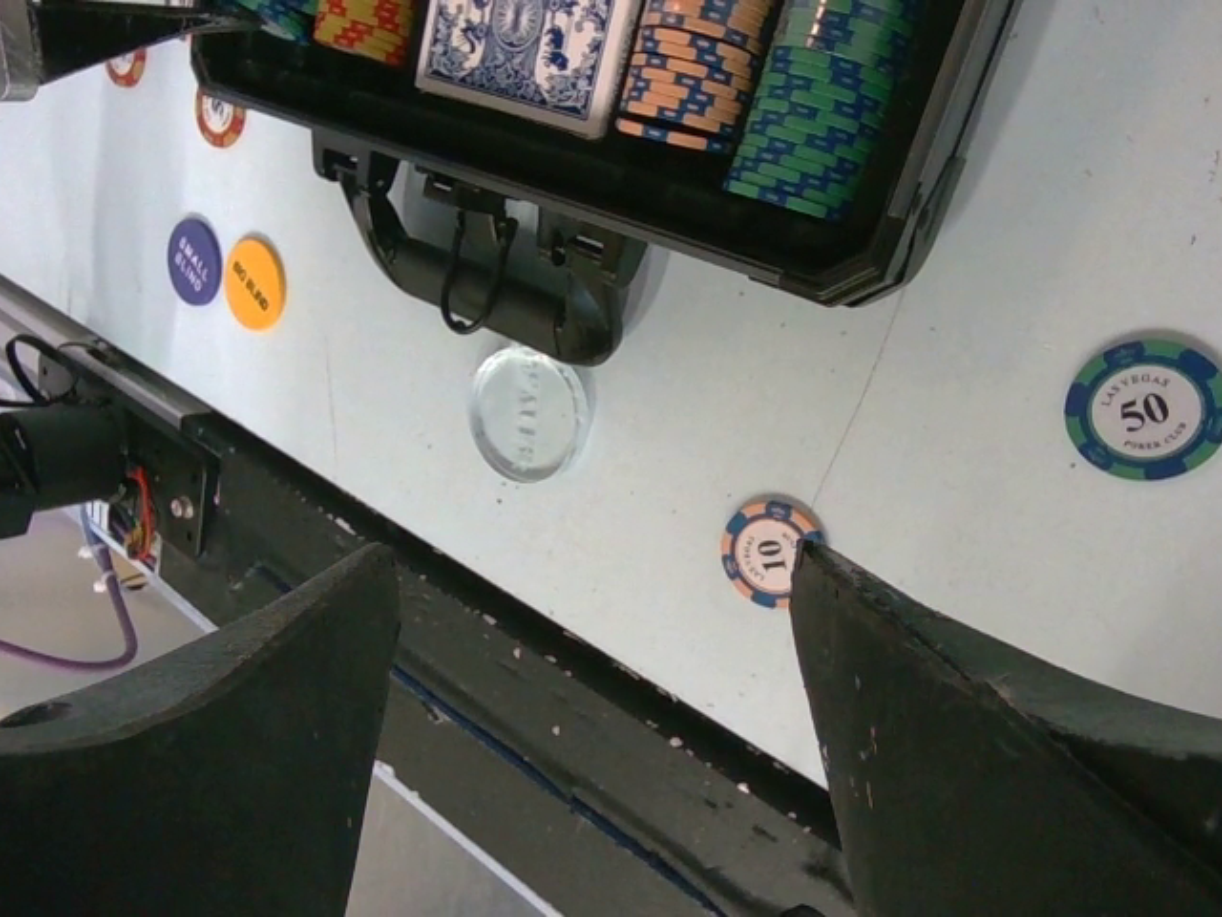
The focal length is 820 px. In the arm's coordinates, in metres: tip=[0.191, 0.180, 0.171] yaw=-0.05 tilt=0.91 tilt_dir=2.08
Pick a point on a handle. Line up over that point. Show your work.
Handle: at (569, 325)
Going straight down, the gripper lands at: (857, 454)
Error right in the image ~ -0.099 m
Error up in the image ~ 0.043 m
Image right, in the arm's axes = (cos(yaw), sin(yaw)) = (cos(-0.05), sin(-0.05)) = (0.999, -0.050)
Image up, in the arm's axes = (-sin(yaw), cos(yaw)) = (0.050, 0.999)
Move = error right * image right + error up * image up = -0.099 * (0.999, -0.050) + 0.043 * (0.050, 0.999) = (-0.097, 0.048) m
Target = tip + move = (0.191, 0.180) + (-0.097, 0.048) = (0.094, 0.228) m
Distance to move = sqrt((-0.097)**2 + 0.048**2) = 0.108 m
Lined up already (within 0.02 m)? 0.108 >= 0.02, so no
